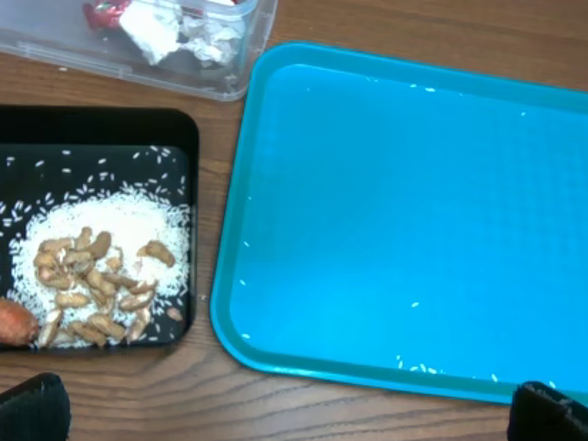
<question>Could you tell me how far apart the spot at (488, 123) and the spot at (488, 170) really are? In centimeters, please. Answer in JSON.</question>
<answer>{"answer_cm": 5.3}</answer>
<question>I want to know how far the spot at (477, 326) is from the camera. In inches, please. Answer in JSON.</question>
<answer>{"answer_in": 14.5}</answer>
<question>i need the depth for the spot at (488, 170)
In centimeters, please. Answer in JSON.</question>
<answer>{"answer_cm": 42.9}</answer>
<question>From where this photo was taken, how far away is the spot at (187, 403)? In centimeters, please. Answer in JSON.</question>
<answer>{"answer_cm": 32.3}</answer>
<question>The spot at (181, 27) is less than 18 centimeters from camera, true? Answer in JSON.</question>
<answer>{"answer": false}</answer>
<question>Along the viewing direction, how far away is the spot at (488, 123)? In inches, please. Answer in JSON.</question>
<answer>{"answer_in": 17.7}</answer>
